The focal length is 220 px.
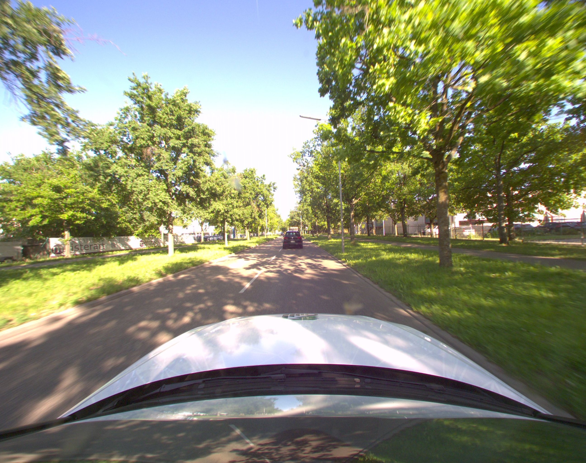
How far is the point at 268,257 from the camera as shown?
13.4 m

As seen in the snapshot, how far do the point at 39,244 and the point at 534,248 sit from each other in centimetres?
3501

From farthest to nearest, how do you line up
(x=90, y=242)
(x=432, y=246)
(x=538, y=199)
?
(x=90, y=242), (x=538, y=199), (x=432, y=246)

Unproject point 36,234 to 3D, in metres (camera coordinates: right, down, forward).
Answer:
(-22.50, 0.38, 18.94)

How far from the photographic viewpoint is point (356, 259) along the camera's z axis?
10.3 meters

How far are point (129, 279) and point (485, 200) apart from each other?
75.7ft

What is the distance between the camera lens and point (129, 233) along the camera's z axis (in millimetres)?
29105

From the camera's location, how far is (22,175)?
1610 cm

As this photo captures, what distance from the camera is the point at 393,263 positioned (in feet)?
28.0

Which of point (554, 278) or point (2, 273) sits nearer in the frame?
point (554, 278)

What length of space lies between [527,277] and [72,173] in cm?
2694

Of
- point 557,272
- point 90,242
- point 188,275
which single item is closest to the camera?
point 557,272

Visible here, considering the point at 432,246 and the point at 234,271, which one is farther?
the point at 432,246

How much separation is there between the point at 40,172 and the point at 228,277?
20.4 metres

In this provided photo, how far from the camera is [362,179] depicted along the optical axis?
15522mm

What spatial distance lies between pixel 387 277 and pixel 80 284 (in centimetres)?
971

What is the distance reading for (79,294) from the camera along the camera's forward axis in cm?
571

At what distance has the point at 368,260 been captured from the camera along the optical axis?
9.28 m

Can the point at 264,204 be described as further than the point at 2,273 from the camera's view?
Yes

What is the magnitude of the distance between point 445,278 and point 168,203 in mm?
13391

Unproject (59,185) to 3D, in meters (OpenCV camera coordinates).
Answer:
(-17.13, -3.16, 15.81)

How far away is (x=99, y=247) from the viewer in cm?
2352

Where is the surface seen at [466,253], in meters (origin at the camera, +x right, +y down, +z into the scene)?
(8.41, 1.13, 10.91)
